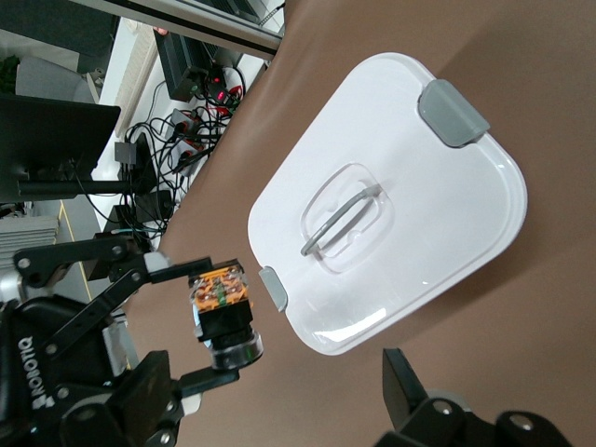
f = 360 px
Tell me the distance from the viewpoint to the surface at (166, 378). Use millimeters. around 145 mm
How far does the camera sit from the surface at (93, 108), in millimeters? around 862 mm
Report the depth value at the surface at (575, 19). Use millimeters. around 367 mm
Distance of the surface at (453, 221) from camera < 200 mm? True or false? false
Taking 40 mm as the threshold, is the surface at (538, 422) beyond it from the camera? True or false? true
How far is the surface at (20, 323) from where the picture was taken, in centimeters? around 22 cm
